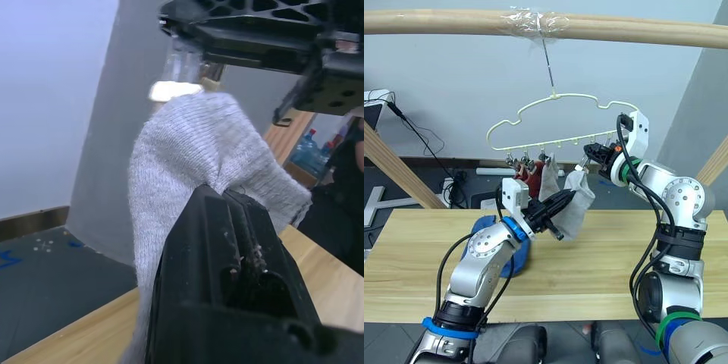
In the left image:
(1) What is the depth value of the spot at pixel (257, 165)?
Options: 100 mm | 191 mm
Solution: 100 mm
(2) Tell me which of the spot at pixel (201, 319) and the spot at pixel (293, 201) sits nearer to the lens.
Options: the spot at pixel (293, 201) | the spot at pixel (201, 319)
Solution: the spot at pixel (201, 319)
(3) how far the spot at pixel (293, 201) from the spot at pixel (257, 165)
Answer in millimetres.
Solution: 22 mm
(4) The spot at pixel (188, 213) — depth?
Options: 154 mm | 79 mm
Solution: 79 mm
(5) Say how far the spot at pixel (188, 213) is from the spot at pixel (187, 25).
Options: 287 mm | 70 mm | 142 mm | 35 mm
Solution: 70 mm
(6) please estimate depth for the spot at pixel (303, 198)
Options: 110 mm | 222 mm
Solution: 110 mm
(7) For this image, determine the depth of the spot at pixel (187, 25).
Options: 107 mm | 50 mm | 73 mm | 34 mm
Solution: 107 mm
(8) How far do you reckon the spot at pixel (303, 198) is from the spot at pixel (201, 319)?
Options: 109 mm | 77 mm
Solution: 77 mm
